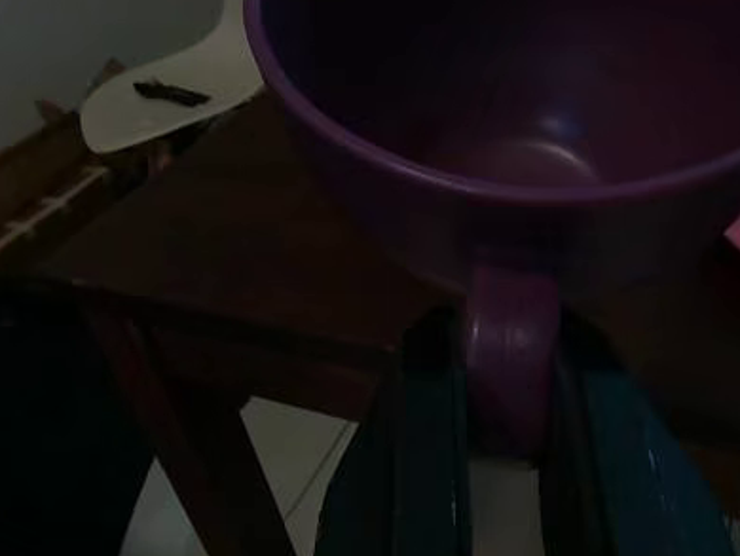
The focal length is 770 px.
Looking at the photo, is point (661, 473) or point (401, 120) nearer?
point (661, 473)

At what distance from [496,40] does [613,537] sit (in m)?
0.123

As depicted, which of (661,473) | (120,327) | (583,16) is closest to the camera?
(661,473)

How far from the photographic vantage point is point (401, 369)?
89mm

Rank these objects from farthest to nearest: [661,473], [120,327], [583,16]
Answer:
[120,327], [583,16], [661,473]

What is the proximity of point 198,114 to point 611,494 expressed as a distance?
4.170 feet

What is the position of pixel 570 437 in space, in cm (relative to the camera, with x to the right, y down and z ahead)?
(2.1, 1.6, 8.0)

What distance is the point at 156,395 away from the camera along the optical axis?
39.3cm

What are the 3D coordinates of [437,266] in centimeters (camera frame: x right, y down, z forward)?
(0.9, -0.2, 10.6)

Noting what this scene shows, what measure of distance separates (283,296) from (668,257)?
233 millimetres

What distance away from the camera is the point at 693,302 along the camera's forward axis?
0.955 feet

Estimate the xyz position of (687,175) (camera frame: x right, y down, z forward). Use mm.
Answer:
(36, -12, 85)

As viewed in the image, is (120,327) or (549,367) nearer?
(549,367)

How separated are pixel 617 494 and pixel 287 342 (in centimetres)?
24.3

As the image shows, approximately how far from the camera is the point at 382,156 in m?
0.090

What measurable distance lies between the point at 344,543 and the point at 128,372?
338 mm

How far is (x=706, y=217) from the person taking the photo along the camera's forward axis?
94mm

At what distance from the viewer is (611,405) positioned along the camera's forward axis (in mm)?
83

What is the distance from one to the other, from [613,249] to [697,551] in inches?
1.46

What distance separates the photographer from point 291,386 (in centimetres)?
33.8

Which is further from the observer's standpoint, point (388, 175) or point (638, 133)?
point (638, 133)

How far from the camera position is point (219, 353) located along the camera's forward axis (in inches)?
13.78

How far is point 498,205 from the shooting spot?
0.285 feet
